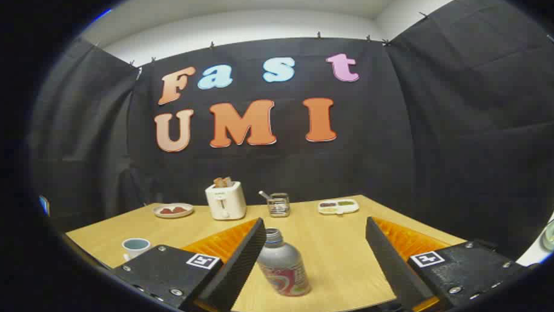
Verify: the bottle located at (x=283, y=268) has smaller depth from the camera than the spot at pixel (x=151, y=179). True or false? true
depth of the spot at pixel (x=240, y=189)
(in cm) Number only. 87.1
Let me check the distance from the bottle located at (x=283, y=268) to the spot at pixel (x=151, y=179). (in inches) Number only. 51.0
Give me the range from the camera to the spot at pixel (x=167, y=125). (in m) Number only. 1.146
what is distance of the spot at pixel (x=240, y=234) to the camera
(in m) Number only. 0.125
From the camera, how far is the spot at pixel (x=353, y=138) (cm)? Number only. 101.6
